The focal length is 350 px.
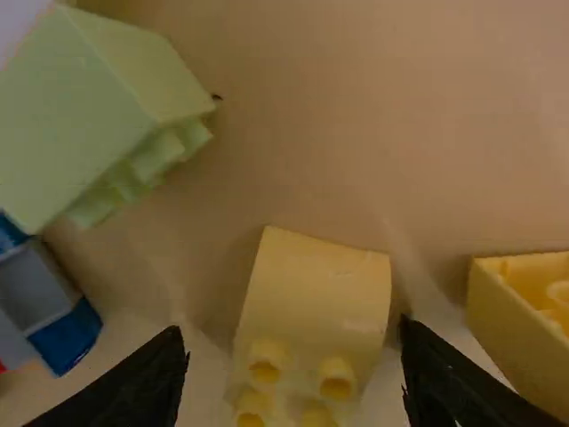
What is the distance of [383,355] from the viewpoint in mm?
102

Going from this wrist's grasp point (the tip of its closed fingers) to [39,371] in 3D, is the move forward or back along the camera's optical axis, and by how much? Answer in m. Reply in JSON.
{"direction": "forward", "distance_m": 0.024}

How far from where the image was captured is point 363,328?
0.073 meters

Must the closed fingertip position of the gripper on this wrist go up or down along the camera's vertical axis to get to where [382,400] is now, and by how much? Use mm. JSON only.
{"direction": "down", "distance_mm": 24}

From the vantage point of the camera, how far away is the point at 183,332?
106 millimetres

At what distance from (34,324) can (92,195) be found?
0.049 metres

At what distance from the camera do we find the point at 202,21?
73 millimetres

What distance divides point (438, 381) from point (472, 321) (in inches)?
0.86

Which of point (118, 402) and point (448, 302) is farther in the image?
point (448, 302)

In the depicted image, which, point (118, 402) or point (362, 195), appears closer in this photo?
point (118, 402)

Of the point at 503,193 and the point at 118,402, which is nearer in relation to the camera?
the point at 118,402

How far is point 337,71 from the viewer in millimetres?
74

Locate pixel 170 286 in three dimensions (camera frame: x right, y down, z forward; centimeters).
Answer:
(-3.5, 2.0, 10.0)

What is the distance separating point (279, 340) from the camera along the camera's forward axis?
0.073m

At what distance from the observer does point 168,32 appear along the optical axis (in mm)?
73

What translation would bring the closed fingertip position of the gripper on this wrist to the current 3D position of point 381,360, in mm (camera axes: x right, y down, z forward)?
(26, 9, 8)

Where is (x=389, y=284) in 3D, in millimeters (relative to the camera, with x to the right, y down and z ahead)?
(22, 15, 79)

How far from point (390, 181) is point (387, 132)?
12 millimetres

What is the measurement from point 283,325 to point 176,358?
3.4 cm

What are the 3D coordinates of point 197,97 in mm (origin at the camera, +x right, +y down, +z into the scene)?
(-19, -24, 69)

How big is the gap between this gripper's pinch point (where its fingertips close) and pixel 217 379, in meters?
0.036

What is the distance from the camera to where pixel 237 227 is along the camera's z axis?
0.090m

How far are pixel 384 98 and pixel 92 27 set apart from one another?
55 mm

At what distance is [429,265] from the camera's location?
9.0 centimetres
